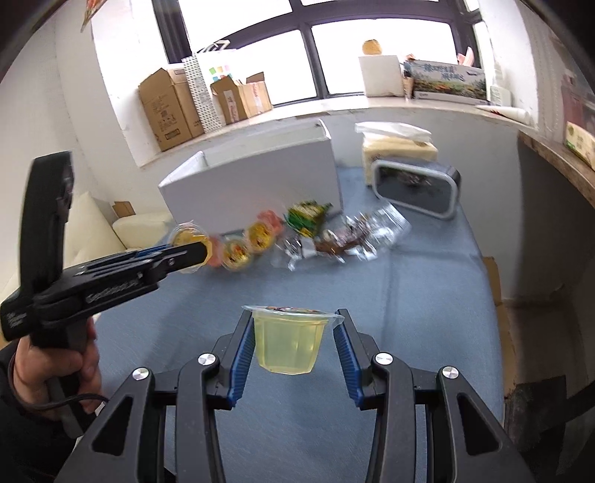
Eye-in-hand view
Operator: How far is the spot at (226, 211) from me, looking through this camera?
A: 1.215 meters B: 0.353 meters C: 2.253 meters D: 0.655 meters
Robot: B
Operator: distance the spot at (367, 130) and the spot at (475, 335)
A: 0.337 meters B: 0.212 meters
Robot: A
Operator: Figure out whether the spot at (293, 102) or the pale yellow jelly cup at (288, 342) is nearer the camera.
A: the pale yellow jelly cup at (288, 342) B: the spot at (293, 102)
Robot: A
Operator: Distance, the spot at (268, 256) to the pale yellow jelly cup at (288, 342)?
A: 0.108 meters B: 0.214 meters C: 0.850 meters D: 0.427 meters
Robot: B
Operator: Farther one, the spot at (401, 276) or the spot at (482, 226)?
A: the spot at (401, 276) B: the spot at (482, 226)
Robot: B
Operator: The spot at (268, 256) or the spot at (475, 335), which one's closer?
A: the spot at (268, 256) B: the spot at (475, 335)
Robot: B
Operator: How far from the camera would you say the spot at (367, 130) is?
A: 0.328 meters B: 0.478 meters
Robot: A
Operator: Could you work out the distance between the spot at (226, 211) and the spot at (293, 102)?
A: 0.913 meters B: 0.447 meters
Robot: A
